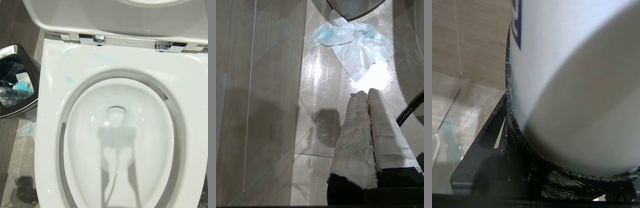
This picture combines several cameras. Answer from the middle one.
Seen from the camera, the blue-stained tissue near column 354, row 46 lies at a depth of 57.1 centimeters.
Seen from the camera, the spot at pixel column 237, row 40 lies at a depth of 30.4 centimeters.
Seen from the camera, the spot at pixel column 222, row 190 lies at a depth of 30.3 centimeters.
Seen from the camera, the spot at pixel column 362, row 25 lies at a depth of 56.3 centimeters.
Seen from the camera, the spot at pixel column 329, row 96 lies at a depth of 59.5 centimeters.
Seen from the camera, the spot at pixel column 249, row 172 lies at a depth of 37.5 centimeters.
